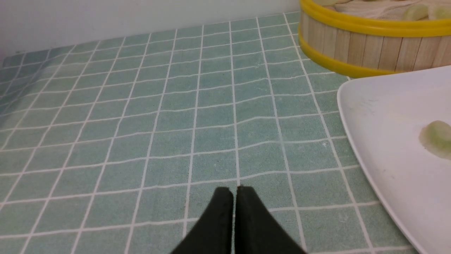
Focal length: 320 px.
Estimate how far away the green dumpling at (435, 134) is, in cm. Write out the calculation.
Actual span ~ 3.1 cm
Edge pixels: (435, 121), (435, 154)
Span in pixels = 154 - 121 = 33 px
Distance from the camera = focal length * actual span / span in pixels = 320 * 3.1 / 33 = 30.1 cm
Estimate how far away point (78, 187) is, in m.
0.31
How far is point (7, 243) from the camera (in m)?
0.27
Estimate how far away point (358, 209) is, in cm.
25.4
